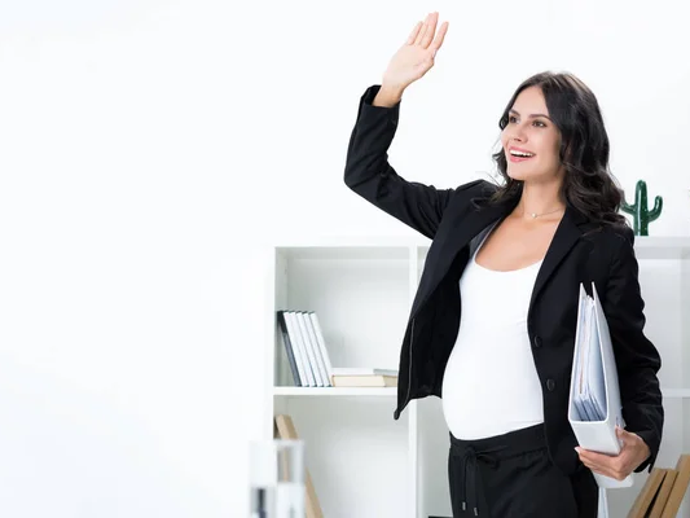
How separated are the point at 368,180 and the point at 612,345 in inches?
24.2

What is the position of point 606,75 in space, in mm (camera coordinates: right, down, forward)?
(843, -590, 3443)

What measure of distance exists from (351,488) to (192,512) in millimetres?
538

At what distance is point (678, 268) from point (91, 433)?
201cm

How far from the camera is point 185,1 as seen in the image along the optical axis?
3653 millimetres

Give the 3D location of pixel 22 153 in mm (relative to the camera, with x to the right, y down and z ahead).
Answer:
(-1104, -361, 3689)

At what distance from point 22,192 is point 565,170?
2139mm

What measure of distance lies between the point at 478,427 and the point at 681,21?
6.40ft

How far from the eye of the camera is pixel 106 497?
3.60 metres

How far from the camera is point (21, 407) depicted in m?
3.67

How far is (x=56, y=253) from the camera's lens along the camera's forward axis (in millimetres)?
3662

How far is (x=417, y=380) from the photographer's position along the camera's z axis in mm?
2203

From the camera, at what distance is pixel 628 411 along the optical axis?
6.78 feet

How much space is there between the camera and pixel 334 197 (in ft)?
11.6

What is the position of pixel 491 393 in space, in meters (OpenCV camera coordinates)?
(0.28, 0.26, 2.05)

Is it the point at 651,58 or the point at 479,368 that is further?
the point at 651,58

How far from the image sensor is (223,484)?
353cm

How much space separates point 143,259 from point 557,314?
194cm

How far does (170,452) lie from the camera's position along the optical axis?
3566 mm

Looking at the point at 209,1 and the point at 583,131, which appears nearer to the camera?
the point at 583,131

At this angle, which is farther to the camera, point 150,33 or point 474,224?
point 150,33
